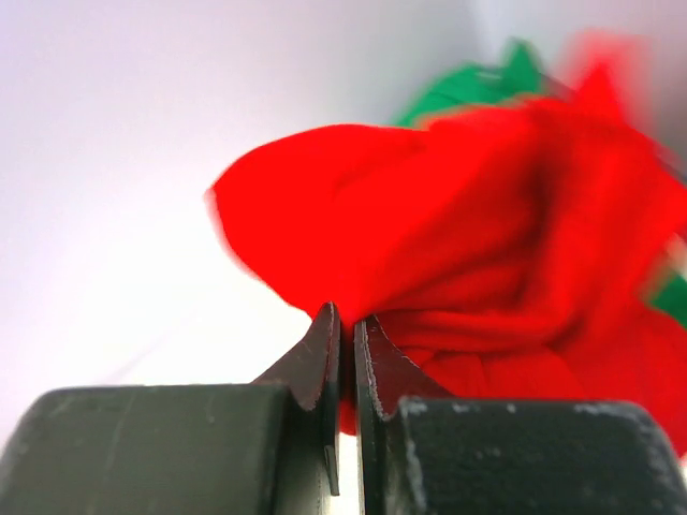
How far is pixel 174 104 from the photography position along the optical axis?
392 mm

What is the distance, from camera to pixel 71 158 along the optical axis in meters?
0.386

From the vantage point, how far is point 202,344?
2.113 feet

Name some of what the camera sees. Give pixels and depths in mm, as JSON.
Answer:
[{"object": "bright red t-shirt", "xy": [483, 224], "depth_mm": 178}]

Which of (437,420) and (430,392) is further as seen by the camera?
(430,392)

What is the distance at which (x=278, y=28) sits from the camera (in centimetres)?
38.2

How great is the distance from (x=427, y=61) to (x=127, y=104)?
1.044ft

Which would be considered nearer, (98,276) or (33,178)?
(33,178)

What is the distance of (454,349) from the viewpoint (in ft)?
0.560

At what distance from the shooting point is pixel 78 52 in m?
0.330

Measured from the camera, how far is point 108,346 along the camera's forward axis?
1.975ft

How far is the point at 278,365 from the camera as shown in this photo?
91 mm

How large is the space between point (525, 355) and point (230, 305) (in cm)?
53.3

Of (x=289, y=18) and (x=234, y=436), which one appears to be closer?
(x=234, y=436)

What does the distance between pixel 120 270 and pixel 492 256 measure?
474mm

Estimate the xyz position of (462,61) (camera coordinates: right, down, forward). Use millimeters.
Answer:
(131, -241, 500)

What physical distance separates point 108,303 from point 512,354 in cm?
52.5

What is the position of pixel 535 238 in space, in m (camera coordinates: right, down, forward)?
(0.085, -0.012, 0.196)
